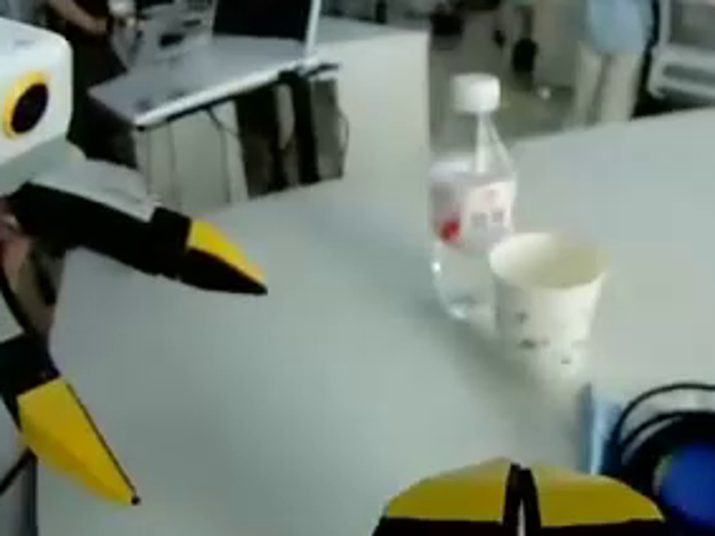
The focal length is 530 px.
The real-world distance between pixel (711, 208) and pixel (170, 357) is approximately 56 centimetres.
The real-world distance between pixel (554, 79) and pixel (312, 221) is approximately 418 centimetres.
The real-world distance between pixel (380, 79) and pixel (440, 168) is approximately 172 centimetres.
The camera sees pixel (711, 208) at a depth of 50 centimetres.
From the lens, pixel (312, 221) is about 57 centimetres away.
Between pixel (380, 79) and pixel (440, 168), the lens is nearest to pixel (440, 168).
Of pixel (188, 375) and pixel (554, 79), the more distant from the viewpoint is pixel (554, 79).
